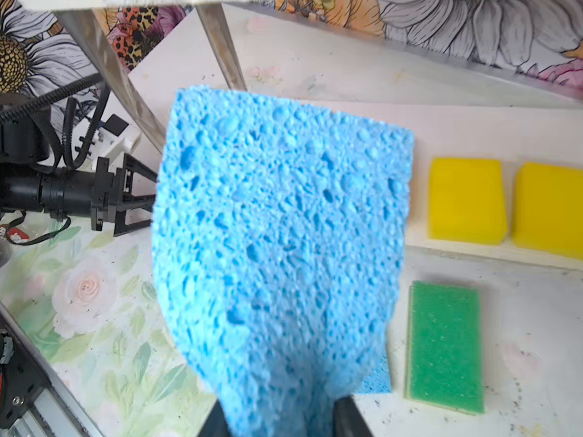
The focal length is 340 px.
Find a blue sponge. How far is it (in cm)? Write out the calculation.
Pixel: (280, 211)
Edge pixels: (155, 281), (390, 316)
Size in the image = √((390 − 155)² + (316 − 281)²) = 238 px
Physical size ≈ 6.1 cm
Distance from the camera = focal length × physical size / size in the image = 340 × 6.1 / 238 = 8.7 cm
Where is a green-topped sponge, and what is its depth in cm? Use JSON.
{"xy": [444, 352], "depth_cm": 34.2}
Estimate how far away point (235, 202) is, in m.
0.090
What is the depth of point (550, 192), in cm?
34.2
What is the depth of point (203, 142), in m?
0.097
